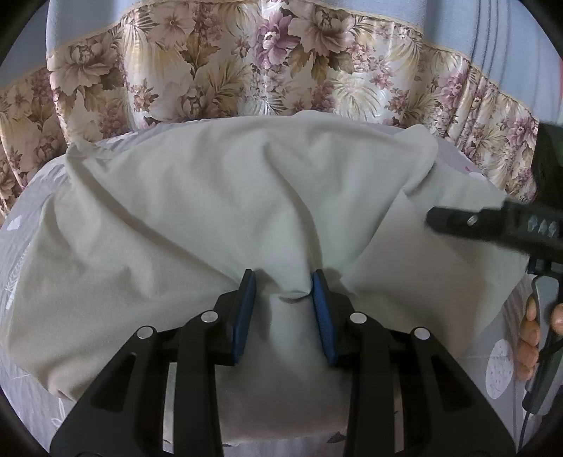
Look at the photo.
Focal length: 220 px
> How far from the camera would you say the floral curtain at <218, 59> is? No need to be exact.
Somewhere near 0.34 m.
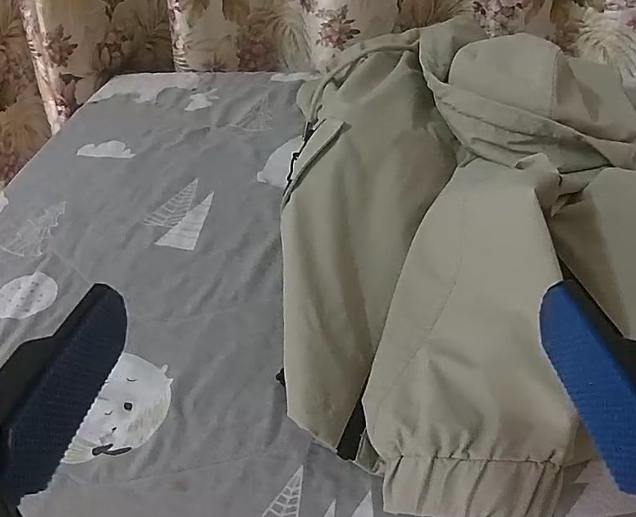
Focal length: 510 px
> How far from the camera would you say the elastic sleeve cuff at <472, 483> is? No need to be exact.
Somewhere near 0.20 m.
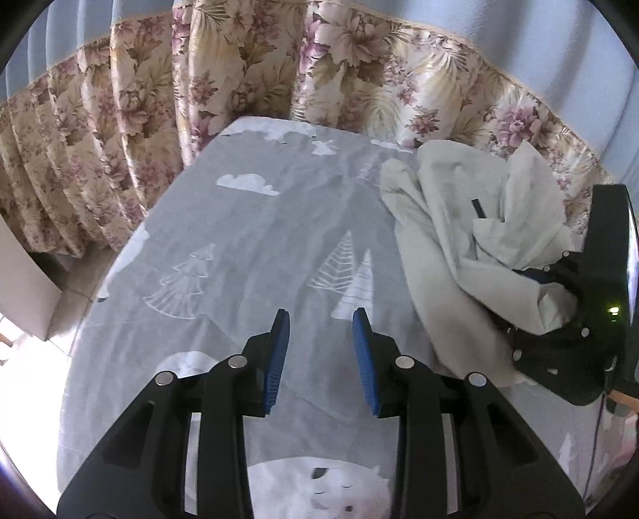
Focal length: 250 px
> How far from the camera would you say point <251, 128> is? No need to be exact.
Somewhere near 0.37 m.
